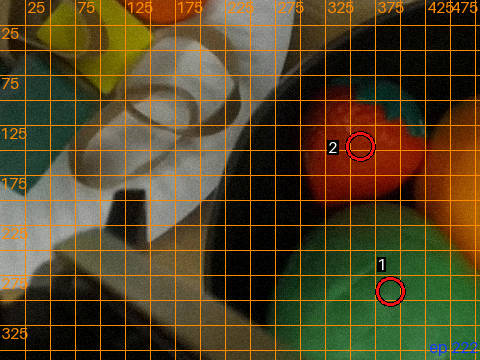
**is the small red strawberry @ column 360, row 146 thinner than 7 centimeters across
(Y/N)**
Y

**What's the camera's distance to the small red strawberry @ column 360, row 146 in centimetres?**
22.2 centimeters

